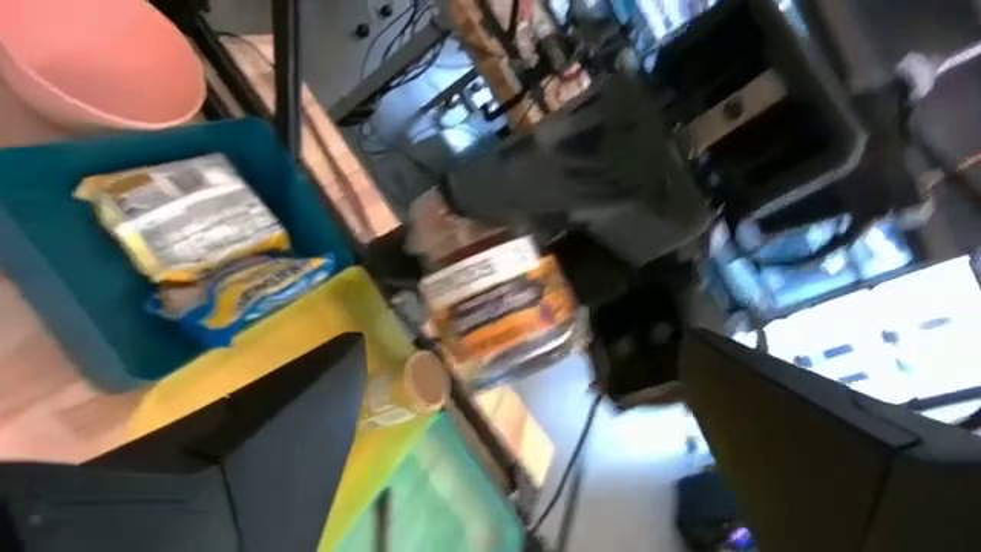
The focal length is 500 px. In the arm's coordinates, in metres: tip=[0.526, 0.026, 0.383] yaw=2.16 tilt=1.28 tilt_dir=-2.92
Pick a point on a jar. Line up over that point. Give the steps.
Jar: pixel (494, 308)
Spot straight below the gripper: below the image
Error right in the image: about 0.005 m
Error up in the image: about 0.024 m
Image right, in the arm's axes = (cos(yaw), sin(yaw)) = (cos(2.16), sin(2.16)) = (-0.556, 0.831)
Image up, in the arm's axes = (-sin(yaw), cos(yaw)) = (-0.831, -0.556)
Move = error right * image right + error up * image up = 0.005 * (-0.556, 0.831) + 0.024 * (-0.831, -0.556) = (-0.023, -0.009) m
Goal = tip + move = (0.526, 0.026) + (-0.023, -0.009) = (0.503, 0.017) m
Distance to move = sqrt((-0.023)^2 + (-0.009)^2) = 0.025 m
Lined up already (within 0.02 m)? 0.025 >= 0.02, so no
